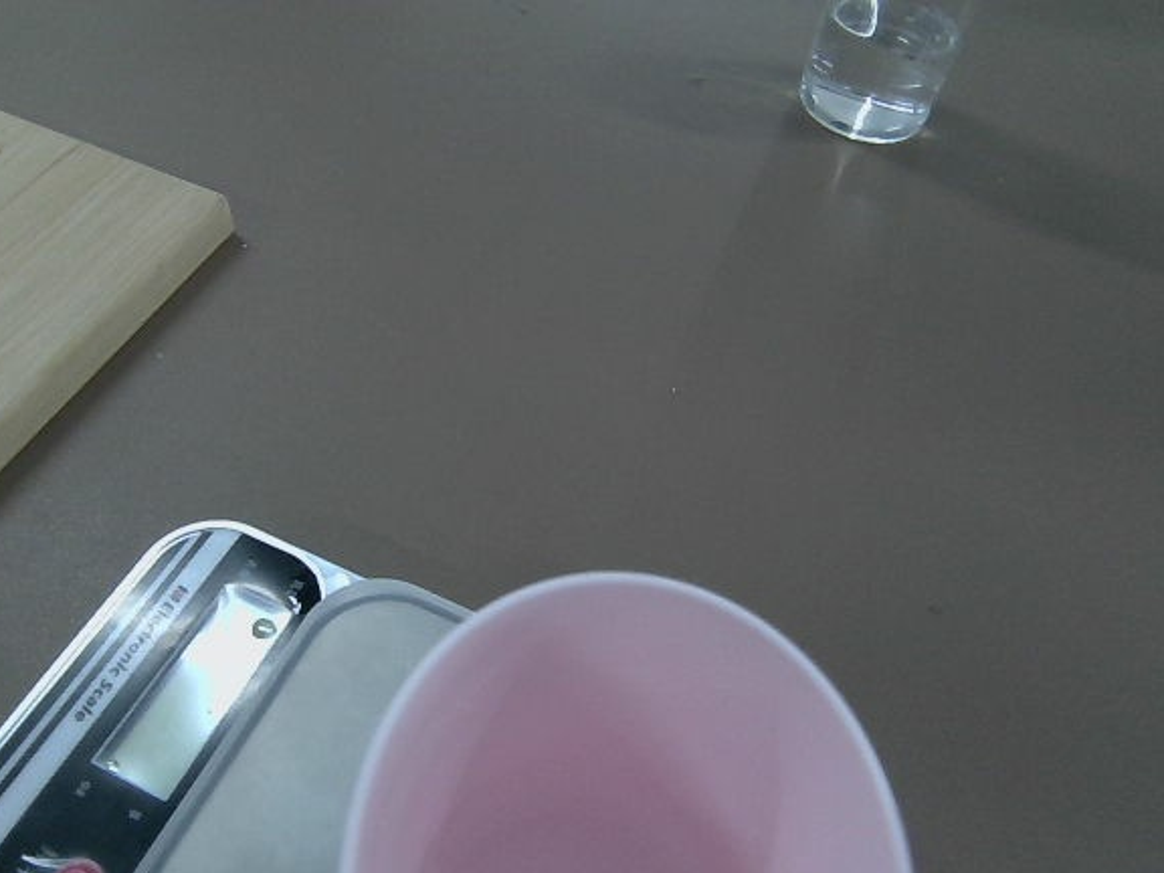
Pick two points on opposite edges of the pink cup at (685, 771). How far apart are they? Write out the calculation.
Real size ≈ 7.4 cm
Edges: (362, 771), (882, 771)
Apparent size = 882 - 362 = 520 px
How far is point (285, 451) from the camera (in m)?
0.299
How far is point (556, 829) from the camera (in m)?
0.180
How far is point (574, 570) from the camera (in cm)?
28.3
